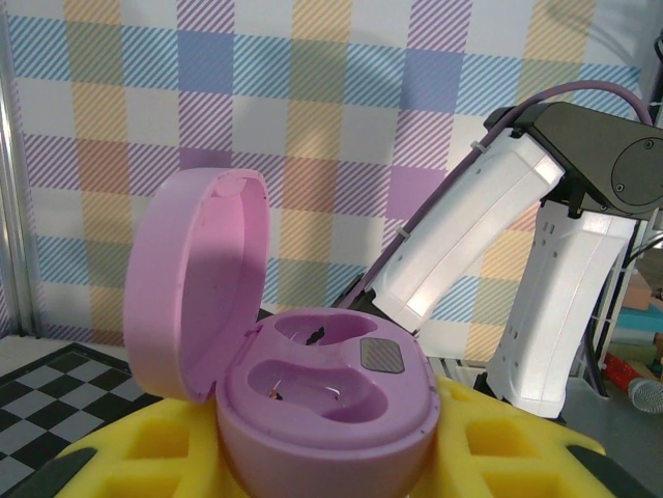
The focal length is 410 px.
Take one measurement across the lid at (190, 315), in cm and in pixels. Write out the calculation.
Physical span: about 3.7 cm
Endpoints: (179, 398), (210, 168)
Span in the image = sqrt((210 - 179)^2 + (398 - 168)^2) = 232 px
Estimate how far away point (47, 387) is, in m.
0.52
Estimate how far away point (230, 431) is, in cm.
6.1
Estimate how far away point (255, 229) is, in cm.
10.1
